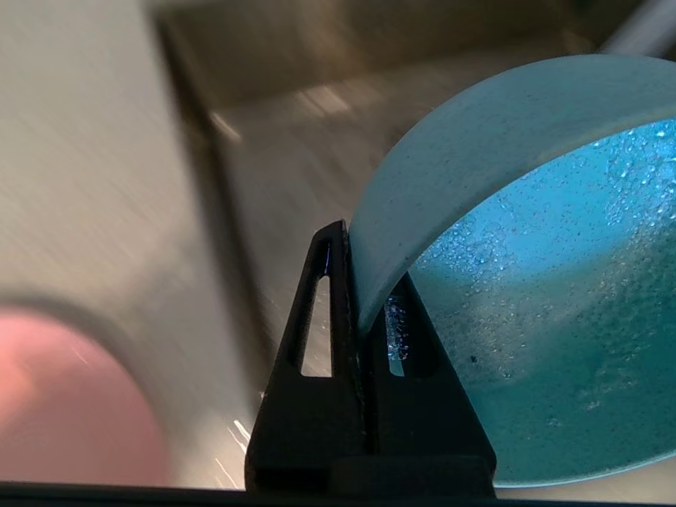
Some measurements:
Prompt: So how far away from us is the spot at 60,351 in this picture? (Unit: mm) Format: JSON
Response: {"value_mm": 253}

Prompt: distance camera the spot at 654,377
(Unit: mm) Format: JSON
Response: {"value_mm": 141}

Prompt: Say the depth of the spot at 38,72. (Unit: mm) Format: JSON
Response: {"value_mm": 293}

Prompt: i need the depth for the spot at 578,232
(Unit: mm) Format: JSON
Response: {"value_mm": 152}

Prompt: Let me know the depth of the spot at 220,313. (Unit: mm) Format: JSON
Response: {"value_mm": 282}

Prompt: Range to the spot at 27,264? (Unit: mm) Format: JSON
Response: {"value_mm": 269}

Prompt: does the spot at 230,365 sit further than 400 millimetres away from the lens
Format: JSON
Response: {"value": false}

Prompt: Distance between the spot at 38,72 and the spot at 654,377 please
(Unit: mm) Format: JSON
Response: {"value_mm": 369}

